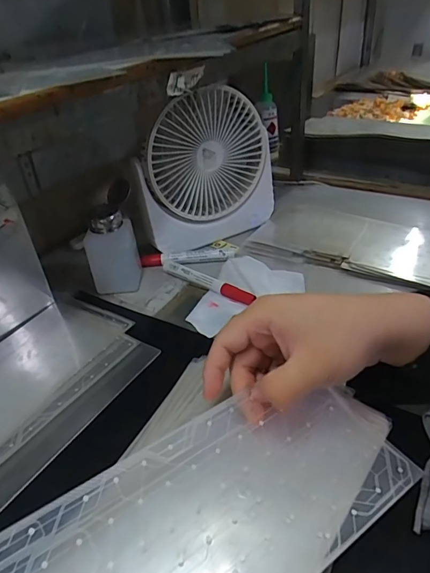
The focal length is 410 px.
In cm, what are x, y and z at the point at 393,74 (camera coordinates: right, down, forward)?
(61.7, -73.5, 144.6)

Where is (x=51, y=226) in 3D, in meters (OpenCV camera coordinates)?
(-0.258, -0.095, 0.649)

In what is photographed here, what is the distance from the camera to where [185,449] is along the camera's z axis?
26.5 centimetres

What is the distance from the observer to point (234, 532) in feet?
0.79

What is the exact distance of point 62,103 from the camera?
11.59 inches

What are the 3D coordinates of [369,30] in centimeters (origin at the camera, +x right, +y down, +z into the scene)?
(59.1, -98.0, 159.7)

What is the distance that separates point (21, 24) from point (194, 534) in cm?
61.1

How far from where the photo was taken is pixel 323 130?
81.8 cm

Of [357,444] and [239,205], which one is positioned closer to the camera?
[357,444]

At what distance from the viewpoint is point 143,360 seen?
0.41m

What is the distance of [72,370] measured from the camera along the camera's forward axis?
1.330ft

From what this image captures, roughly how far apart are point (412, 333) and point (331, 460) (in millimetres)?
100

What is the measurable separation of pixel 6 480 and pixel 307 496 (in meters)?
0.23

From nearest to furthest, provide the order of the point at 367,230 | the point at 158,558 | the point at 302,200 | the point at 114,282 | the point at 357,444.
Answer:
the point at 158,558 → the point at 357,444 → the point at 114,282 → the point at 367,230 → the point at 302,200

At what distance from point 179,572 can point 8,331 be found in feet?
1.10

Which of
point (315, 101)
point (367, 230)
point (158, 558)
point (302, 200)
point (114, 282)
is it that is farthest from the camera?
point (315, 101)

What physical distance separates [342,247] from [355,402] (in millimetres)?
278

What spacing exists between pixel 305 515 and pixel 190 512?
0.07 m

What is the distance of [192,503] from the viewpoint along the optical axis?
0.25m

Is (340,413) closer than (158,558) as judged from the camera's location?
No

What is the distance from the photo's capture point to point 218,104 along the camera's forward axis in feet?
1.65

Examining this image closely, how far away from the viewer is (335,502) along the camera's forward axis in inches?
9.87
